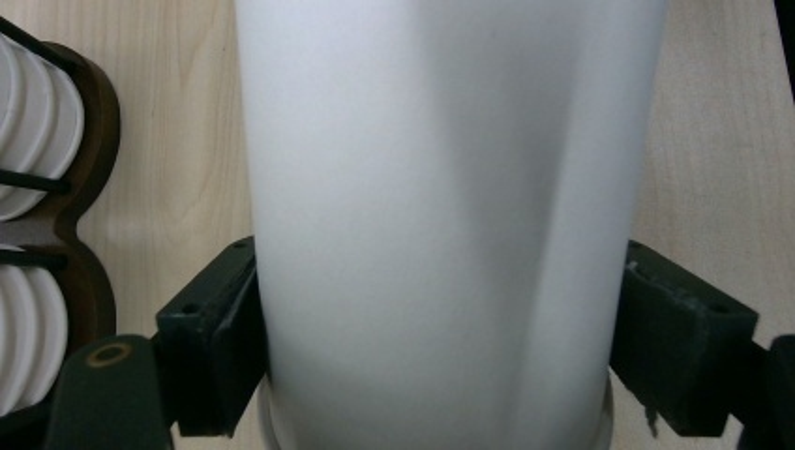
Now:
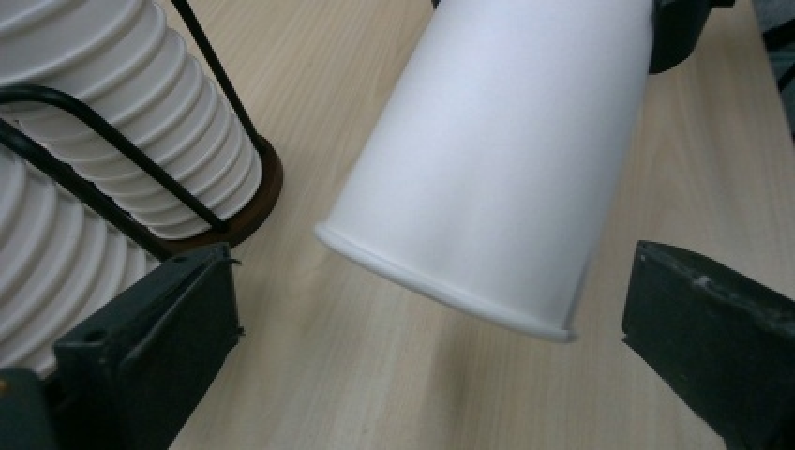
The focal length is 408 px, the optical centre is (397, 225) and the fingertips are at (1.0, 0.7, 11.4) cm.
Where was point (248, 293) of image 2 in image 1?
[129, 253]
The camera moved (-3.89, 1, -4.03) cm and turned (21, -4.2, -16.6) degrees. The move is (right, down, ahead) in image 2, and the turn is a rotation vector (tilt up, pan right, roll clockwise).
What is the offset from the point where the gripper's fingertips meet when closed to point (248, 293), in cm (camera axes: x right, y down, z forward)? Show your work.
In image 1: (129, 253)
Lens distortion: small
Without the rotation = (129, 253) rotated by (-21, 4.2, 16.6) degrees = (137, 328)
Disparity in x = 137 - 248 = -111 px
Pixels from centre = 137 - 397 = -260 px
Depth = (focal length * move right - pixels from centre * move ahead) / disparity = (408 * (-3.89) - (-260) * (-4.03)) / (-111) = (-1587.12 - 1047.8) / (-111) = -2634.92 / (-111) = 23.7 cm
Right of the camera = (x - centre x) * depth / focal length = (248 - 397) * 23.7 / 408 = -8.7 cm
Down from the camera = (y - centre y) * depth / focal length = (293 - 225) * 23.7 / 408 = 3.9 cm
Offset = (right, down, depth) - fingertips = (-8.7, 3.9, 23.7) - (1.0, 0.7, 11.4) = (-9.7, 3.2, 12.3) cm
Between the fingers? no
